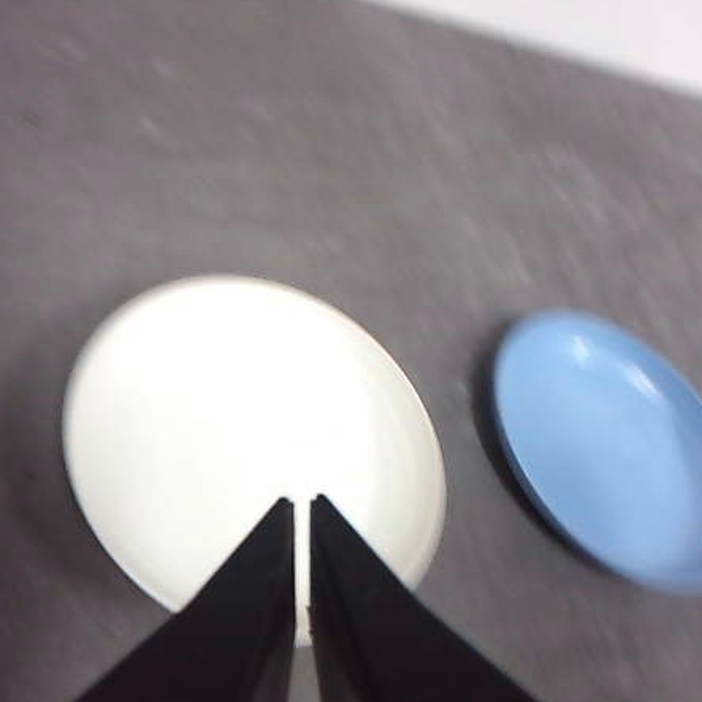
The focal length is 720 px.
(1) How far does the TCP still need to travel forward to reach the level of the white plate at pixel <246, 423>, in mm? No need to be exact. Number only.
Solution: 247
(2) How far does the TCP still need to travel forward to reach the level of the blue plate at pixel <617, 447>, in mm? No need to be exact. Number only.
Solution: 337
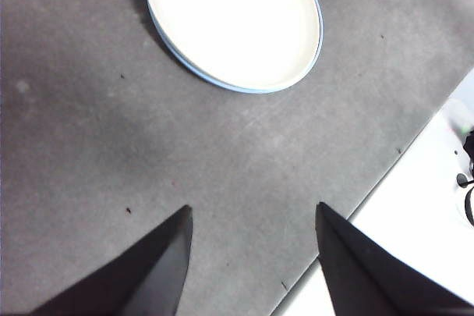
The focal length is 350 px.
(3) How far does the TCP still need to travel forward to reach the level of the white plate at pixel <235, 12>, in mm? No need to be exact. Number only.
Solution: 317
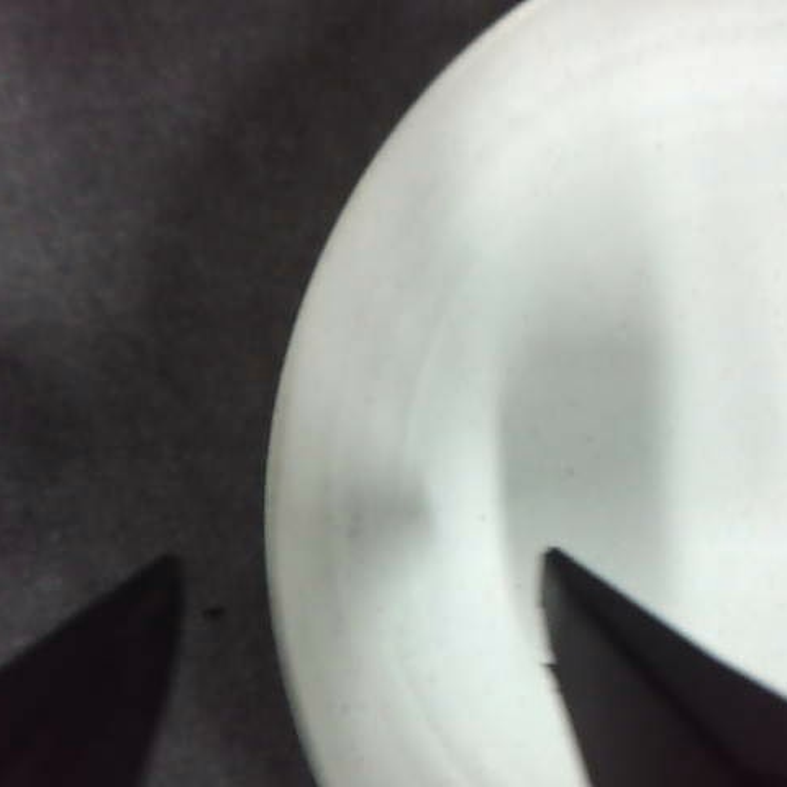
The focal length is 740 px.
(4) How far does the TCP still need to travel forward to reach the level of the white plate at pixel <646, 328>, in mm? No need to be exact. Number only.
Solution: 37
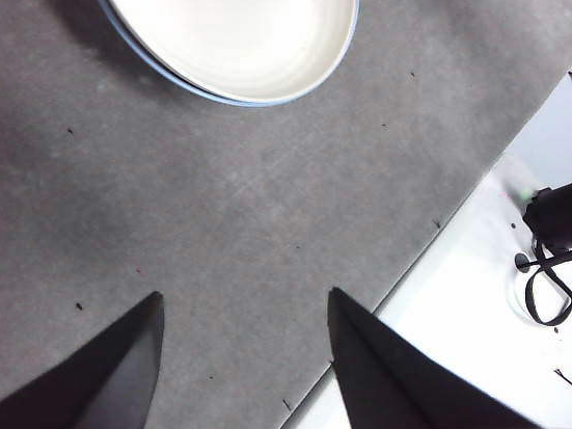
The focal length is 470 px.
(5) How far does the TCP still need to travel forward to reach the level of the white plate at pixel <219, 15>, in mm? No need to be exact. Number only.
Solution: 291
